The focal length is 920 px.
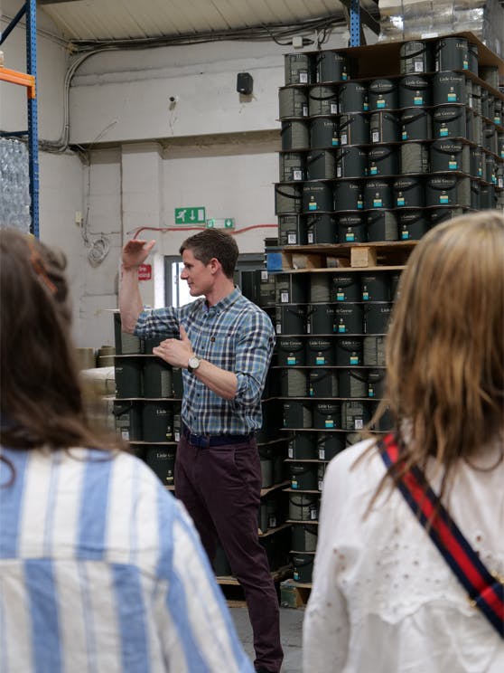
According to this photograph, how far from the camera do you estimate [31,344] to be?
1346mm

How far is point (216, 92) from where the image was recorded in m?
11.5

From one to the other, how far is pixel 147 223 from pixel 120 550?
35.8 feet

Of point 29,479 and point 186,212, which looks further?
point 186,212

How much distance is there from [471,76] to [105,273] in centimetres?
724

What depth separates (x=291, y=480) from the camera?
6312 millimetres

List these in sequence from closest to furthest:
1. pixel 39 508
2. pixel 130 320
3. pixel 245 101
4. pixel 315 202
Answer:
pixel 39 508 < pixel 130 320 < pixel 315 202 < pixel 245 101

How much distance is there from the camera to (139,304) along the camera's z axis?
4.95 meters

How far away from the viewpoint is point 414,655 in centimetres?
148

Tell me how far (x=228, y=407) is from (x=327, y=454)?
1.79m

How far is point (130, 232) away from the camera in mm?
12086

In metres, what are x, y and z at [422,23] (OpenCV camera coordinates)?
(1.22, -2.25, 6.62)

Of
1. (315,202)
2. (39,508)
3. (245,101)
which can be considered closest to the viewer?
(39,508)

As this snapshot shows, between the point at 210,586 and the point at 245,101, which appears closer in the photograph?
the point at 210,586

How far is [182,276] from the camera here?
4.76m

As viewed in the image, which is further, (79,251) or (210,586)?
(79,251)

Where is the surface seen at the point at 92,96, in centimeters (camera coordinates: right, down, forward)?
(-209, -315, 1209)

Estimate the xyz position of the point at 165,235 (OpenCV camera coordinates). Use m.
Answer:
(-1.12, -1.31, 11.94)

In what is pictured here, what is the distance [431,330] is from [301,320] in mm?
4715

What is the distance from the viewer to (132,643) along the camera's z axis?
52.1 inches

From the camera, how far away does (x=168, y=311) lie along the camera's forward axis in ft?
16.2

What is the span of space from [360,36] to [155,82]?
5.51 metres

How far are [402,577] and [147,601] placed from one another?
1.38 ft
